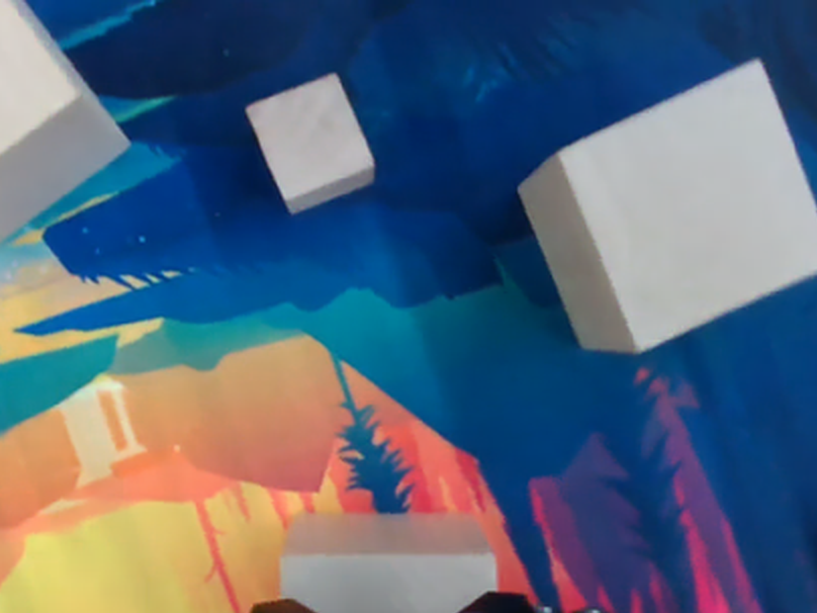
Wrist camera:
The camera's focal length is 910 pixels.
Is the list [the tiny cube located at 316,150, the block located at 670,209] already sorted by image x from largest to smallest, with x growing rightward?
Answer:
no
Turned a quarter turn clockwise, would the block located at 670,209 sit above the tiny cube located at 316,150 in the picture?
Answer:
no
